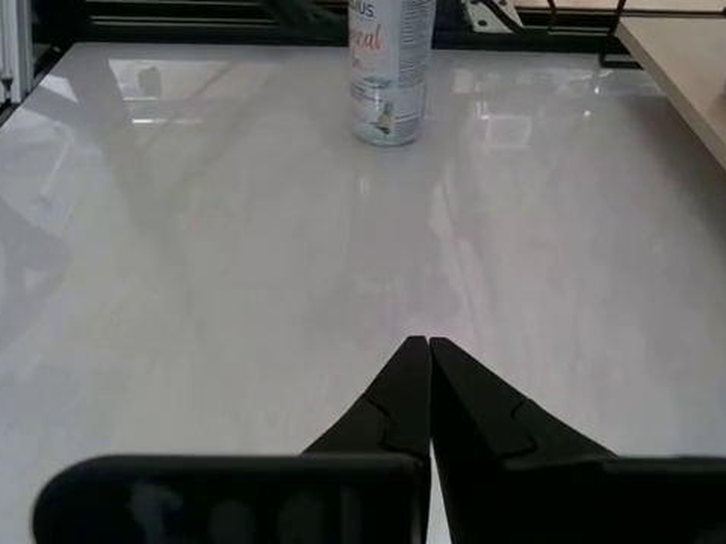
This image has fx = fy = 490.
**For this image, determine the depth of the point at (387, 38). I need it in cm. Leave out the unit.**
32.0

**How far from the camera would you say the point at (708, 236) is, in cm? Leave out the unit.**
31.3

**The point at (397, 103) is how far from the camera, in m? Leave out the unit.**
0.354

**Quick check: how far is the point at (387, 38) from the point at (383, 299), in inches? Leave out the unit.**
6.9

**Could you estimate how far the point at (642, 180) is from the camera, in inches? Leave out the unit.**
13.8

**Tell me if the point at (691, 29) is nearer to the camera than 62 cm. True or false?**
True.

